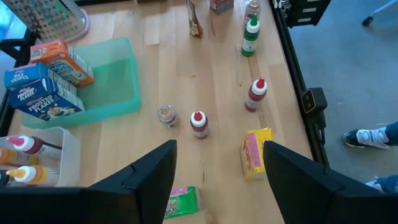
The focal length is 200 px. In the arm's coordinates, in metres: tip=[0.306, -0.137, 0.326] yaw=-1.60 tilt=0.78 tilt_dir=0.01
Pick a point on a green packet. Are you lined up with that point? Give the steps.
Green packet: pixel (182, 202)
Going straight down, the gripper lands at: (213, 191)
Gap right in the picture ≈ -0.047 m
Gap up in the picture ≈ -0.022 m
Picture right, in the arm's axes = (cos(yaw), sin(yaw)) = (cos(-1.60), sin(-1.60)) = (-0.029, -1.000)
Picture up, in the arm's axes = (-sin(yaw), cos(yaw)) = (1.000, -0.029)
Move = gap right × picture right + gap up × picture up = -0.047 × (-0.029, -1.000) + (-0.022) × (1.000, -0.029) = (-0.021, 0.048) m
Target = tip + move = (0.306, -0.137) + (-0.021, 0.048) = (0.285, -0.089) m
Distance to move = √((-0.021)² + 0.048²) = 0.052 m
Lined up (within 0.02 m)? 0.052 ≥ 0.02, so no
